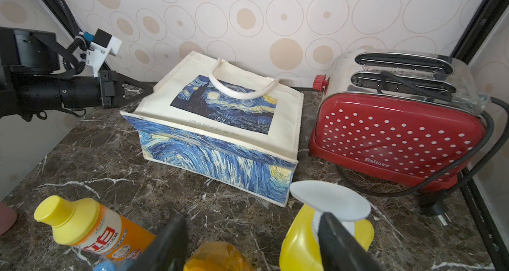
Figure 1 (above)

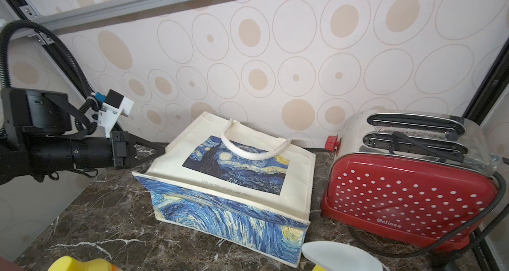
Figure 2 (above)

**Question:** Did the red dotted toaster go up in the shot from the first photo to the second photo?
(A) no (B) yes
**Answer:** A

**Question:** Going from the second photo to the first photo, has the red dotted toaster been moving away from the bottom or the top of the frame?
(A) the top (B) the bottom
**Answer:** B

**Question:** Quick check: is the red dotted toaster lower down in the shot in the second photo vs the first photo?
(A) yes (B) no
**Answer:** A

